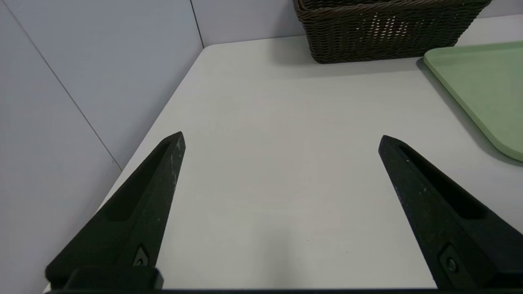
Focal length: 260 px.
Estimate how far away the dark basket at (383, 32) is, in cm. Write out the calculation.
True span: about 24.8 cm
Edges: (305, 32), (463, 32)
Apparent span = 463 - 305 = 158 px
Distance = focal length * true span / apparent span = 260 * 24.8 / 158 = 40.8 cm
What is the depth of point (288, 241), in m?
0.231
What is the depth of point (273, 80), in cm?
45.7
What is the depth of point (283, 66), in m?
0.490
